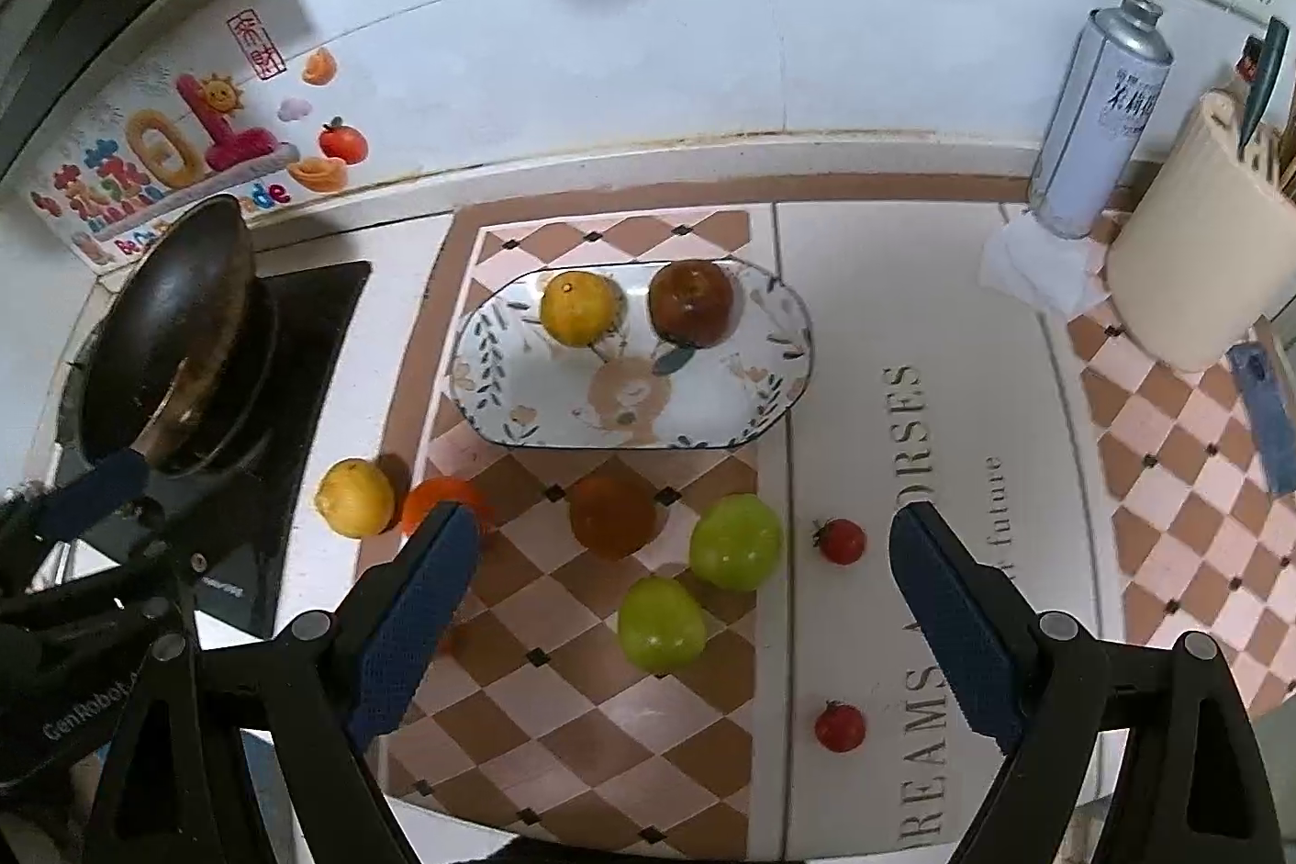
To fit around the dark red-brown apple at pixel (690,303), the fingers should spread 6.3 cm.
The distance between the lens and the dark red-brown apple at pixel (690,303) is 39.3 cm.
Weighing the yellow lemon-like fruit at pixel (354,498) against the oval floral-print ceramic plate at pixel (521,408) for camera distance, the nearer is the yellow lemon-like fruit.
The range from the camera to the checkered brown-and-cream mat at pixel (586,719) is 31.2 cm.
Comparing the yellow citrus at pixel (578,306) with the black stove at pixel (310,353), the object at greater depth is the black stove.
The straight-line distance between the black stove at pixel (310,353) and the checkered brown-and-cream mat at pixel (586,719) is 44.0 cm.
